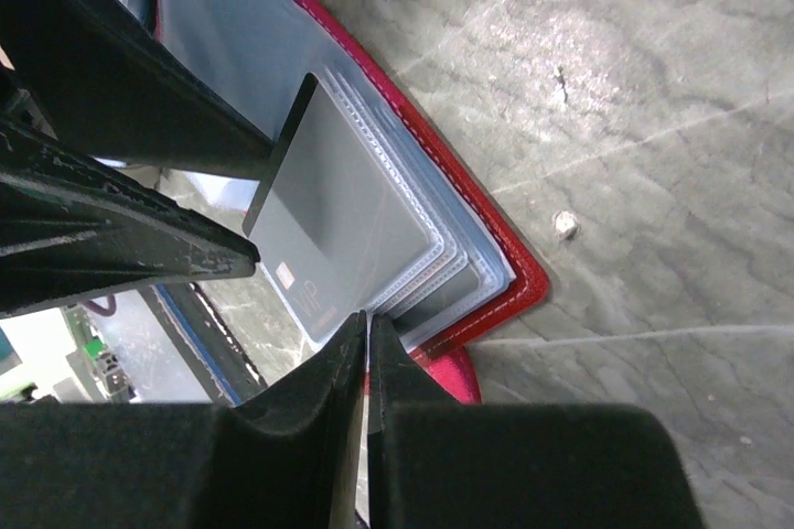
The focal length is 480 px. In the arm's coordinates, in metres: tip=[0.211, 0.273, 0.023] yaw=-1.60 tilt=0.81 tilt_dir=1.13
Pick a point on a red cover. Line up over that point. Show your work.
Red cover: at (530, 282)
Going straight down, the gripper lands at: (397, 303)
Gap right in the image ≈ 0.045 m
Gap up in the image ≈ 0.030 m
Image right, in the arm's axes = (cos(yaw), sin(yaw)) = (cos(-1.60), sin(-1.60)) = (-0.029, -1.000)
Image up, in the arm's axes = (-sin(yaw), cos(yaw)) = (1.000, -0.029)
Move = gap right · image right + gap up · image up = 0.045 · (-0.029, -1.000) + 0.030 · (1.000, -0.029) = (0.029, -0.046) m
Target = tip + move = (0.211, 0.273) + (0.029, -0.046) = (0.240, 0.227) m
Length of the move = √(0.029² + (-0.046)²) = 0.054 m
Lined up already (within 0.02 m)? 0.054 ≥ 0.02, so no
